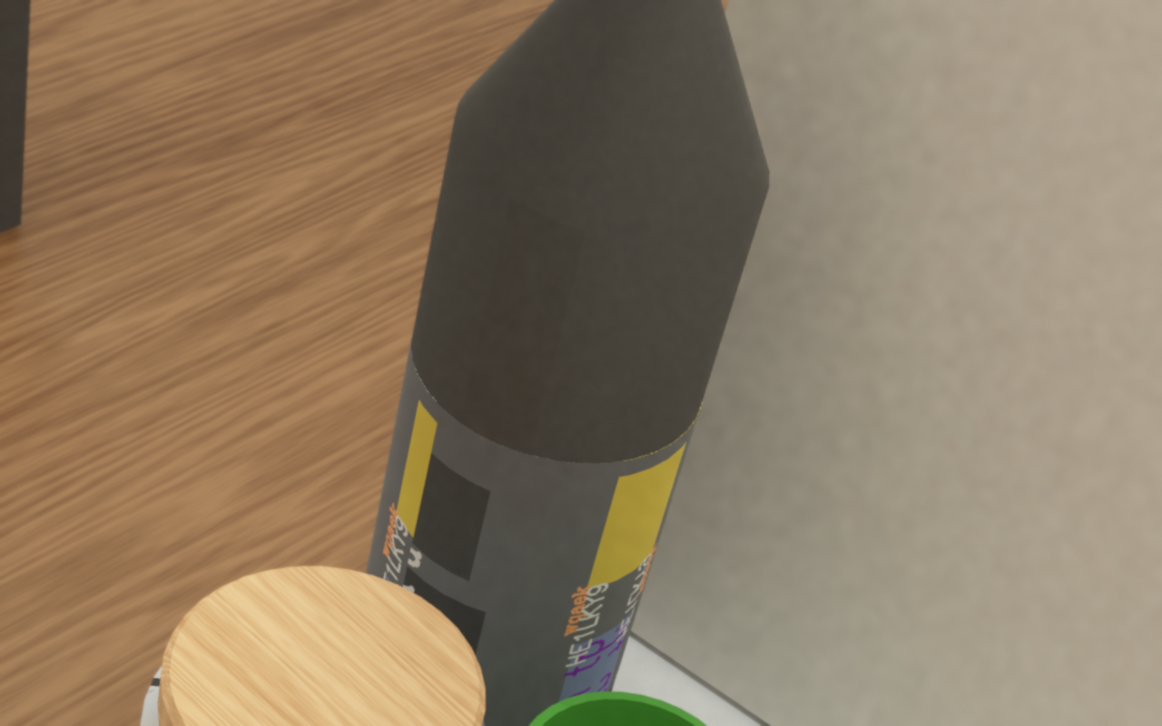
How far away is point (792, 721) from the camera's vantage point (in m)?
0.710

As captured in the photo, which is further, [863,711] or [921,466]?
[863,711]

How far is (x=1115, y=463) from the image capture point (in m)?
0.589

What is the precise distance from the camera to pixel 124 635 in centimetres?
168.8

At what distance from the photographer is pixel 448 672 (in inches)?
20.56

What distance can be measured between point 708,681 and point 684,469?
86 millimetres

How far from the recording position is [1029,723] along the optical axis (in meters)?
0.648

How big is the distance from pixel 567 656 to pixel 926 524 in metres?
0.120

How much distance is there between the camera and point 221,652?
51.2cm

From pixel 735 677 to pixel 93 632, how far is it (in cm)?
107.5

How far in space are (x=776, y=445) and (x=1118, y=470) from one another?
0.385ft

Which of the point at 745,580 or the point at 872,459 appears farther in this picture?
the point at 745,580

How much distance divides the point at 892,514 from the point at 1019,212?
0.118 meters

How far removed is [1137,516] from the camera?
59.2 cm

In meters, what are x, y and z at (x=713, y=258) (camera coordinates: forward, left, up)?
(0.539, -0.035, 0.028)

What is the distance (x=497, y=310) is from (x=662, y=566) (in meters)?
0.197

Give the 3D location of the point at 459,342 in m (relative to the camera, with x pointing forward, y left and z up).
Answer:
(0.561, 0.033, 0.006)

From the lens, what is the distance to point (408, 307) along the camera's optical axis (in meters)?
2.115

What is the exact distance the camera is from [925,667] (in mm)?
664

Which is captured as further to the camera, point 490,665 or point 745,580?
point 745,580

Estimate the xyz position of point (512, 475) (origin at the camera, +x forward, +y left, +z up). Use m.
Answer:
(0.574, 0.019, -0.032)
